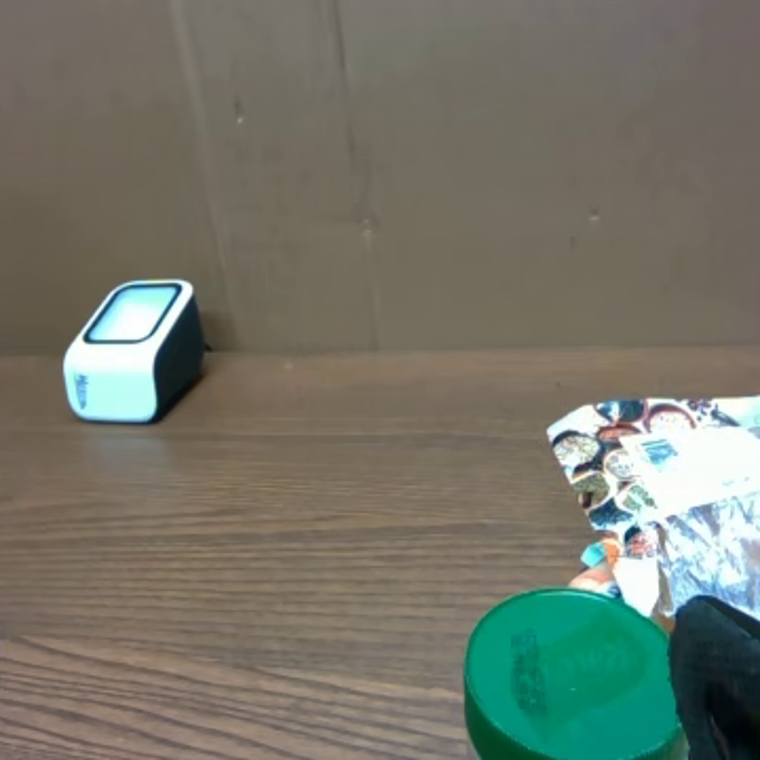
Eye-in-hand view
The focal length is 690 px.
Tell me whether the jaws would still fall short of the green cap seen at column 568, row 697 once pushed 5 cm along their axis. yes
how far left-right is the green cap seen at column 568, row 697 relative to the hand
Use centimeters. right by 6.4 cm
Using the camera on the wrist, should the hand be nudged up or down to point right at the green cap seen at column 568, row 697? down
